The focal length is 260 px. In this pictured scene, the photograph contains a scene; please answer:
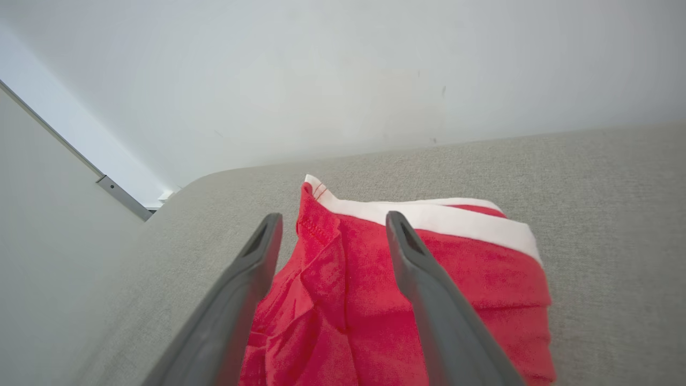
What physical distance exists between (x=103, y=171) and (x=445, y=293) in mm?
1171

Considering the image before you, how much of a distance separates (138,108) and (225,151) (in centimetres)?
30.2

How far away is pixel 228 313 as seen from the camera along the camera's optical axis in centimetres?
6.7

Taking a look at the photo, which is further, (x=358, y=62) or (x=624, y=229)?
(x=358, y=62)

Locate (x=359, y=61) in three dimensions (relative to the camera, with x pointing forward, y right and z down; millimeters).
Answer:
(435, 29, -252)

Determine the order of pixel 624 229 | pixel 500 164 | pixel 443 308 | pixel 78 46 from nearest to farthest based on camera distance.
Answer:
1. pixel 443 308
2. pixel 624 229
3. pixel 500 164
4. pixel 78 46

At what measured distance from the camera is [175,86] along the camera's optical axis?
25.16 inches

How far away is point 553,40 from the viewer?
12.70 inches

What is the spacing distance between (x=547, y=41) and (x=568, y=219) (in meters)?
0.30

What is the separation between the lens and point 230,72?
549 millimetres

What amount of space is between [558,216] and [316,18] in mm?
437

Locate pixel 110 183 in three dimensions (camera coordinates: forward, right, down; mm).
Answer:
(886, -800, -101)

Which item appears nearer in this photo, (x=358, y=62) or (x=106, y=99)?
(x=358, y=62)

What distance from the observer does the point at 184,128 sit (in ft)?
2.44

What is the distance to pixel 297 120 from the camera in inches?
22.54

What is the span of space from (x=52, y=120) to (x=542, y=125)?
124.5 cm

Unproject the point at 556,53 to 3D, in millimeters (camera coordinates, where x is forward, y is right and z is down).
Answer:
(331, 280, -208)

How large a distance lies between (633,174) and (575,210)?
0.05m

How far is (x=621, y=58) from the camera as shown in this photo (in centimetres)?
30.5

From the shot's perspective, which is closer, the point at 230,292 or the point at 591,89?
the point at 230,292

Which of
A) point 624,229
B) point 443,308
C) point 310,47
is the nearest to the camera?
point 443,308

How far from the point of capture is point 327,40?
0.43 meters

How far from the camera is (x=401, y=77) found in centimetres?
42.9
